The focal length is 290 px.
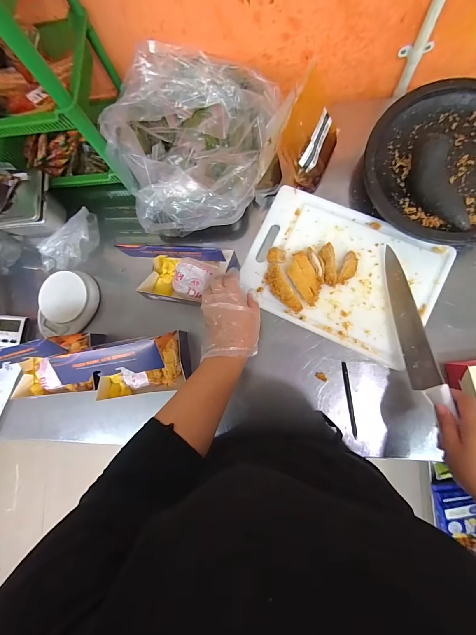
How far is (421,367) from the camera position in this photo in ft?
1.493

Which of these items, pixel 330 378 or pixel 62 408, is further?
pixel 62 408

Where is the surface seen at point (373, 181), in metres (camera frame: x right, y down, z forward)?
(0.241, -0.241, 0.512)

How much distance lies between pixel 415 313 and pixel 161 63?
0.576m

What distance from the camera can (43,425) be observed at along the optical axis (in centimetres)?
60.8

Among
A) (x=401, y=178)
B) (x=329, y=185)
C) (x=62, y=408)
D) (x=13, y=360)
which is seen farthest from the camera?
(x=329, y=185)

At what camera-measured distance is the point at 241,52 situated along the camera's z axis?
21.21 inches

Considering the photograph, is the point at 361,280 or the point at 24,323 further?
the point at 24,323

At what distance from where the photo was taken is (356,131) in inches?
32.80

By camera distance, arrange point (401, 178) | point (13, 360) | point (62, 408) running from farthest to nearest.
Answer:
point (62, 408) > point (401, 178) > point (13, 360)

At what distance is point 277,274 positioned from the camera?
1.779 feet

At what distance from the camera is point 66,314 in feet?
1.957

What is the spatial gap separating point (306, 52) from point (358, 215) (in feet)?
1.045

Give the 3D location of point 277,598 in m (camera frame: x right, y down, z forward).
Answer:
(0.046, 0.322, 0.330)

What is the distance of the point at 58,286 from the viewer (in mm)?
590

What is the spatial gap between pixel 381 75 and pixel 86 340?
806 mm

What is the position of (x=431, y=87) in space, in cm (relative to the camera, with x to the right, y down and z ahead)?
(34.5, -41.0, 51.4)

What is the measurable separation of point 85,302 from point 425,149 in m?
0.677

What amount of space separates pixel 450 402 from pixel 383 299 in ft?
0.638

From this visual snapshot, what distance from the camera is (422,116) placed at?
534 mm

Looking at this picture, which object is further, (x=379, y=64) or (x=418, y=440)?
(x=379, y=64)

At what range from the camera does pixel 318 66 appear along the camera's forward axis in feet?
1.866

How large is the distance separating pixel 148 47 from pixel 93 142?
167 mm
